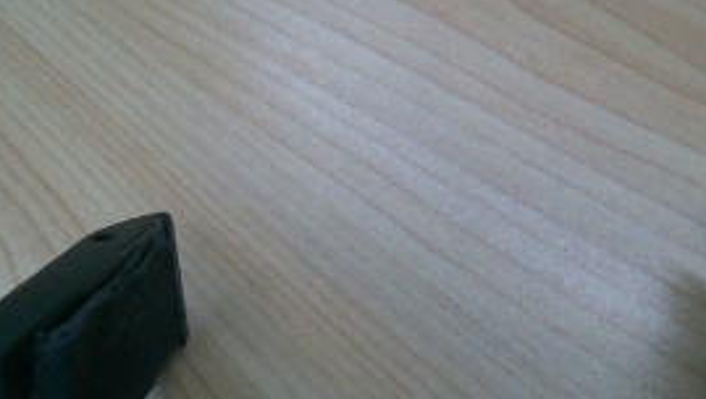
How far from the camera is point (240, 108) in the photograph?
0.392 feet

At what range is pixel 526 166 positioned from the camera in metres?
0.109

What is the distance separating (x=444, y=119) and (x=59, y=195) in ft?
0.250

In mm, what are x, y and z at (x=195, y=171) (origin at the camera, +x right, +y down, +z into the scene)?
(-30, -5, 114)

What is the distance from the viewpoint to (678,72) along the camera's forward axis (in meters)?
0.116

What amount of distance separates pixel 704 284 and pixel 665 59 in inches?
2.01

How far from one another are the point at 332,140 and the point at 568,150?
0.154ft

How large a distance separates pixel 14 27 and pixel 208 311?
0.084 meters

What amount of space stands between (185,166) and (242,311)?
0.106 ft

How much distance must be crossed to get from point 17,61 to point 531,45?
0.112 meters

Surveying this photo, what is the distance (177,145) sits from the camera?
0.383 ft

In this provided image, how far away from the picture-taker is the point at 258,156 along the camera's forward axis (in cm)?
11.4

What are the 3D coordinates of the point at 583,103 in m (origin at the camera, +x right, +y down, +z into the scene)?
(0.048, -0.020, 0.114)

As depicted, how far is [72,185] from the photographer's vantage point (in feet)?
0.375

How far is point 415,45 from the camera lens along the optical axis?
124mm

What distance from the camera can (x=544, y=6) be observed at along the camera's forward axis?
12.6cm

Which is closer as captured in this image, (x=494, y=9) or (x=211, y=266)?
(x=211, y=266)

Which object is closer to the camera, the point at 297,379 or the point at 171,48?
the point at 297,379

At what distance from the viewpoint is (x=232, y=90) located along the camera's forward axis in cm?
12.2

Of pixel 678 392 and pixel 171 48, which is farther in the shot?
pixel 171 48

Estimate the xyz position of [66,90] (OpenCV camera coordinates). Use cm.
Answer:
(-6.0, -2.3, 12.5)
